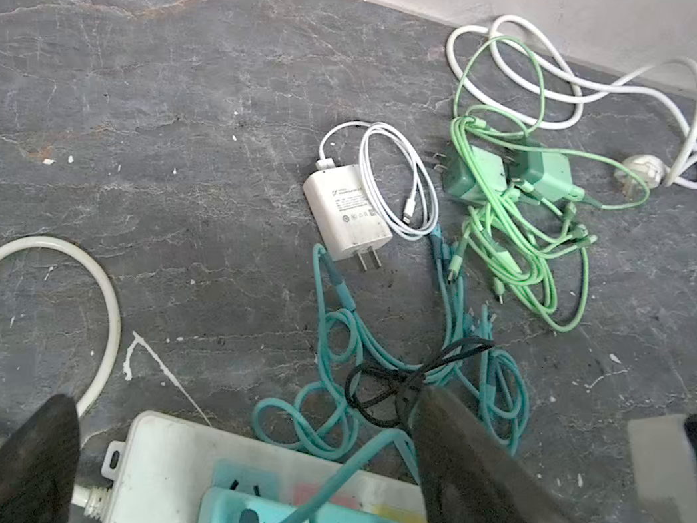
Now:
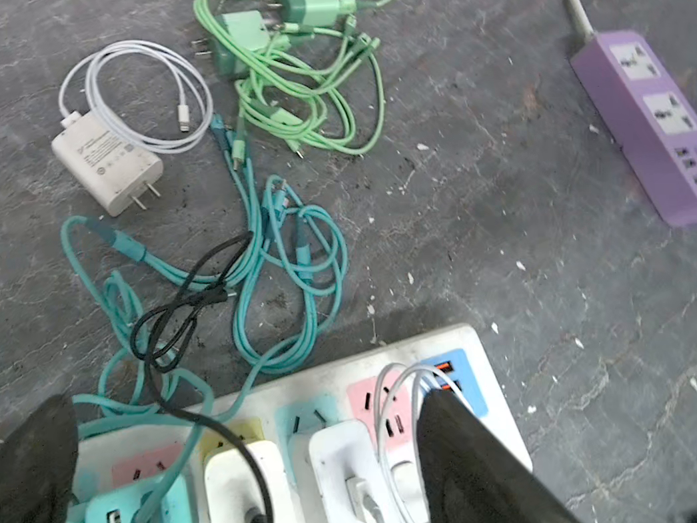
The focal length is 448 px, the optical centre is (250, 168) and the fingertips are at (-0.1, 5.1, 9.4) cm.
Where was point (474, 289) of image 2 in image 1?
out of view
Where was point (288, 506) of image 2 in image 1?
out of view
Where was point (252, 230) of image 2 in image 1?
[455, 344]
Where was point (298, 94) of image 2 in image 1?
[523, 246]
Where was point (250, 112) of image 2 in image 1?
[477, 239]
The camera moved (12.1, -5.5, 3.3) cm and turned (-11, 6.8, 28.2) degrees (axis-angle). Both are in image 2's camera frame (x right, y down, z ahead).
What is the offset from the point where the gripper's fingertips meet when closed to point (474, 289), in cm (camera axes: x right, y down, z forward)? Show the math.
Same point in image 1: out of view, so can't triangulate
Estimated depth ~ 31.1 cm
Right of the camera ~ 15.6 cm
Down from the camera ~ 7.9 cm
From the fingertips = (right, down, depth) - fingertips = (15.6, 7.9, 31.1) - (-0.1, 5.1, 9.4) = (15.7, 2.8, 21.7) cm
Is that point where the fingertips would close? no
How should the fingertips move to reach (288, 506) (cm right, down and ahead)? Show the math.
Same point in image 1: out of view, so can't triangulate
Estimated depth ~ 17.4 cm
Right of the camera ~ 1.5 cm
Down from the camera ~ 12.3 cm
From the fingertips = (right, down, depth) - fingertips = (1.5, 12.3, 17.4) - (-0.1, 5.1, 9.4) = (1.6, 7.2, 8.0) cm
Is that point where the fingertips would close? no
